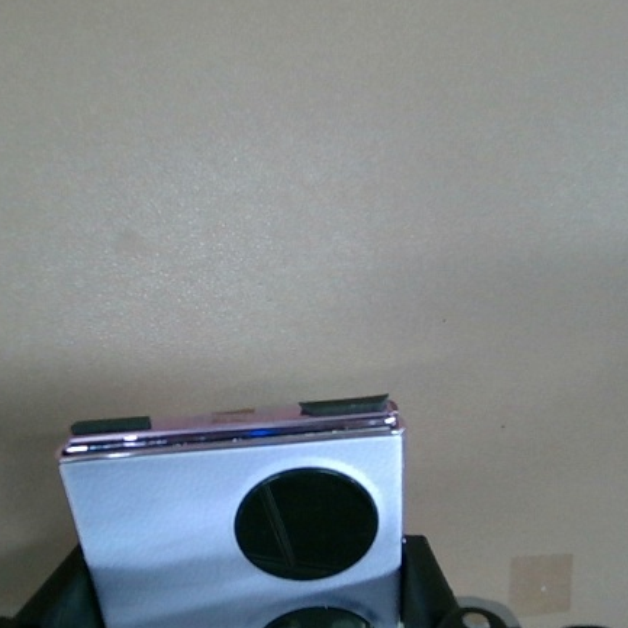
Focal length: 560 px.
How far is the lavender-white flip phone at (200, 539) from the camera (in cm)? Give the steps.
Real span ≈ 7.4 cm
Edge pixels: (80, 539), (401, 539)
Apparent span = 401 - 80 = 321 px
Distance from the camera = focal length · real span / apparent span = 560 · 7.4 / 321 = 12.9 cm
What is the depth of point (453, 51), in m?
0.207
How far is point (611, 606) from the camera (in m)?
0.232
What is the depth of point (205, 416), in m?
0.127
